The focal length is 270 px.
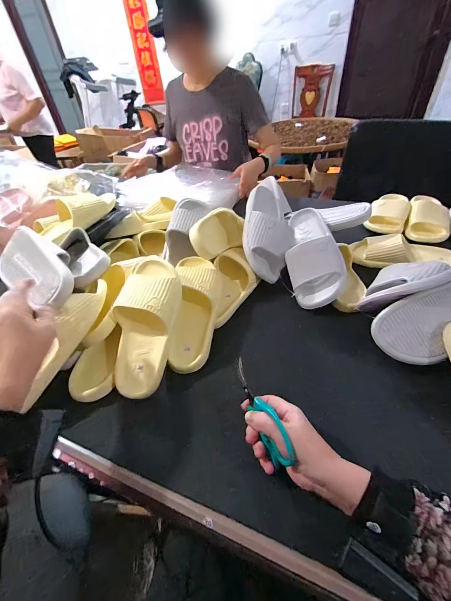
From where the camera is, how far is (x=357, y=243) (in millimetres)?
706

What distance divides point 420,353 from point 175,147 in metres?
1.36

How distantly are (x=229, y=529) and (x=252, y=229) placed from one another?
518 millimetres

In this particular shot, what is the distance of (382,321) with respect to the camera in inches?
17.95

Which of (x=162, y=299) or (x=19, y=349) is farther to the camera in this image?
(x=162, y=299)

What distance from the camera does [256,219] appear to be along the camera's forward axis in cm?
61.9

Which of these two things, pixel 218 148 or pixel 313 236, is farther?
pixel 218 148

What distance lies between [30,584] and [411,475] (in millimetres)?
713

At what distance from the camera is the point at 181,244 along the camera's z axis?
24.53 inches

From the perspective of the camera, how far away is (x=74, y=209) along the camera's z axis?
658mm

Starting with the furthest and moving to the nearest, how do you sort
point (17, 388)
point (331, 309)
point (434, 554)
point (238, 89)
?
point (238, 89), point (331, 309), point (17, 388), point (434, 554)

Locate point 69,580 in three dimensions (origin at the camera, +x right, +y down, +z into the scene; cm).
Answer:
(-31.5, 56.7, 55.3)

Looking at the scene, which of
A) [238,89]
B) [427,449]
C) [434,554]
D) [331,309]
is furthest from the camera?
[238,89]

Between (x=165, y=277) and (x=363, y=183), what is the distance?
129.1 cm

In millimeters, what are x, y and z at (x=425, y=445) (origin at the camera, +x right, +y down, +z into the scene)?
(295, 214, 403)

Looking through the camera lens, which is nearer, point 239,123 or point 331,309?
point 331,309

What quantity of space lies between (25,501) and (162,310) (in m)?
0.52

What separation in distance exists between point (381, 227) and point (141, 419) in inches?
30.52

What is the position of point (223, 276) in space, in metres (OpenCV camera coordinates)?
(-0.004, -0.054, 0.624)

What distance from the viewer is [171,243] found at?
2.002 ft

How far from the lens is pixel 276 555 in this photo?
311mm

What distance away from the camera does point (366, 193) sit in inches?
53.51

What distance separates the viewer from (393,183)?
4.103ft
